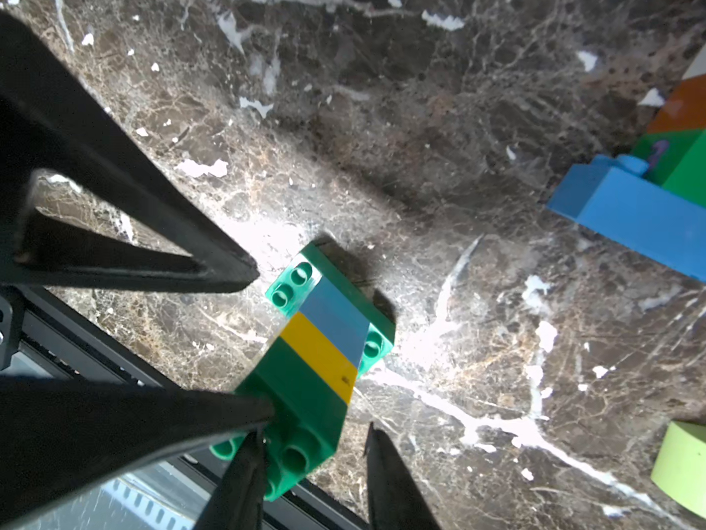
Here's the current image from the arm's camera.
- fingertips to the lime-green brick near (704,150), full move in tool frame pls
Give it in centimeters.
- Using the gripper's own axes, the move from the fingertips to the lime-green brick near (704,150) is 12.3 centimeters right, 6.7 centimeters up and 4.7 centimeters forward.
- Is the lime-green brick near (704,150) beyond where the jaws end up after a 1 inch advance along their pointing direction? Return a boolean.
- true
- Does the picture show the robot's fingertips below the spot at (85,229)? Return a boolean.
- True.
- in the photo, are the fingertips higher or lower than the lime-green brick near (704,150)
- In the photo, the fingertips appear lower than the lime-green brick near (704,150).
